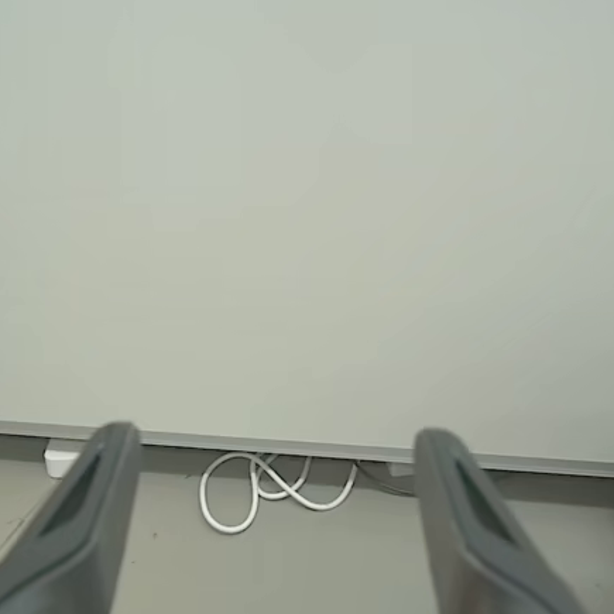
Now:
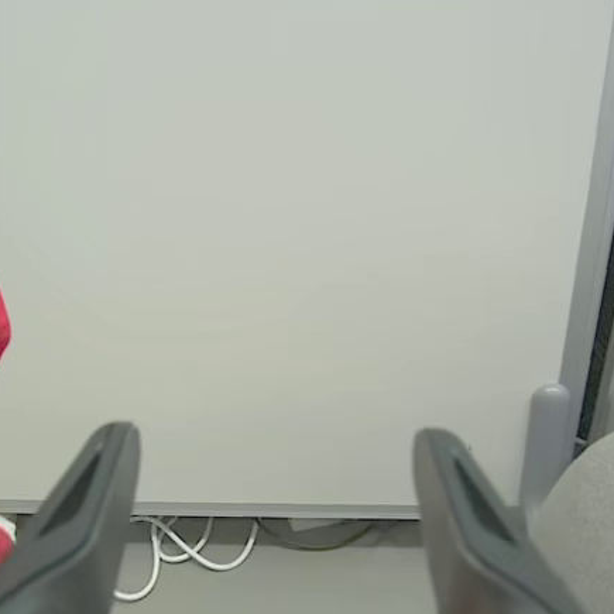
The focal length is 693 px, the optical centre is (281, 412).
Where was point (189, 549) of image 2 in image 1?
[288, 487]
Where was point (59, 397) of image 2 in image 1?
[170, 329]
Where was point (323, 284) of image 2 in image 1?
[447, 219]
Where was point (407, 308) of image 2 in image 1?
[535, 247]
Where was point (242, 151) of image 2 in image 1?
[370, 74]
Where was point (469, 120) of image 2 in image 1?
out of view
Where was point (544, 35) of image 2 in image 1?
out of view
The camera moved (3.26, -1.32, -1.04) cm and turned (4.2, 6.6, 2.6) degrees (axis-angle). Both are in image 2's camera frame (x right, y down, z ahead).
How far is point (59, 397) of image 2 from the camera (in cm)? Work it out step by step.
In image 1: (170, 329)
Lens distortion: small
Corrected for the turn = (170, 329) rotated by (-4.2, -6.6, -2.6) degrees = (85, 386)
Shift in x = 85 − 59 = 26 px
Pixels from centre = 85 − 281 = -196 px
Depth = (focal length × move right − pixels from centre × move ahead) ÷ shift = (693 × 3.26 − (-196) × (-1.04)) ÷ 26 = (2259.18 − 203.84) ÷ 26 = 2055.34 ÷ 26 = 79.1 cm
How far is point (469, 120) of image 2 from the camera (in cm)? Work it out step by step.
In image 1: out of view, so can't triangulate
Depth ≈ 63.2 cm
